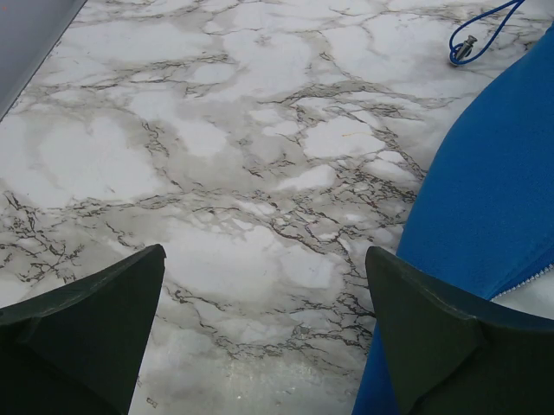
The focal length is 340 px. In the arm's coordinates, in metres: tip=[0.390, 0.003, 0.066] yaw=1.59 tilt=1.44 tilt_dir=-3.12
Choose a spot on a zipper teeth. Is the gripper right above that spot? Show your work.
Zipper teeth: pixel (539, 274)
Where the gripper would land: (268, 293)
Offset right in the picture ≈ 0.132 m
Offset up in the picture ≈ -0.003 m
Picture right, in the arm's axes = (cos(yaw), sin(yaw)) = (cos(1.59), sin(1.59)) = (-0.019, 1.000)
Picture up, in the arm's axes = (-sin(yaw), cos(yaw)) = (-1.000, -0.019)
Move = offset right × picture right + offset up × picture up = 0.132 × (-0.019, 1.000) + (-0.003) × (-1.000, -0.019) = (0.000, 0.132) m
Target = tip + move = (0.390, 0.003) + (0.000, 0.132) = (0.390, 0.135) m
Distance to move = √(0.000² + 0.132²) = 0.132 m
Lined up (within 0.02 m)? 0.132 ≥ 0.02, so no
